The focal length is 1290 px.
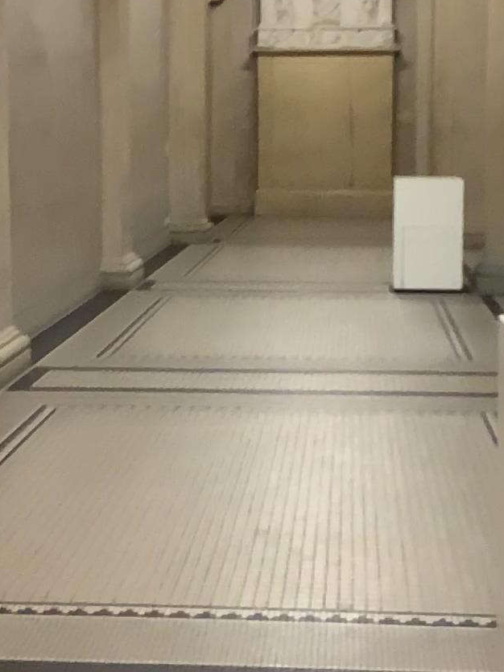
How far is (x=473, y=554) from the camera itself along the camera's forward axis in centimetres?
446

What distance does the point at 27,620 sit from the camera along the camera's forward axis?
13.0 feet

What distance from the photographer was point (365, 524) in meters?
4.76

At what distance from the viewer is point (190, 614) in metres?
4.00
